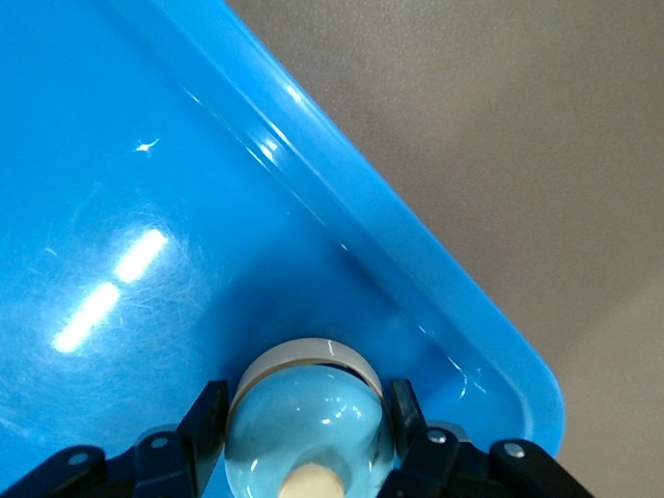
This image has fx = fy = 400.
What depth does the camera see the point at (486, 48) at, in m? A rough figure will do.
0.13

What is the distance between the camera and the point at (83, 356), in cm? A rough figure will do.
15

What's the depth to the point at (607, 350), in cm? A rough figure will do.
16

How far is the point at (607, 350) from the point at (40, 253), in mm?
222

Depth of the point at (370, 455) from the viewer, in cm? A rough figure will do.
13

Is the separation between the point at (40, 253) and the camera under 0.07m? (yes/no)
No

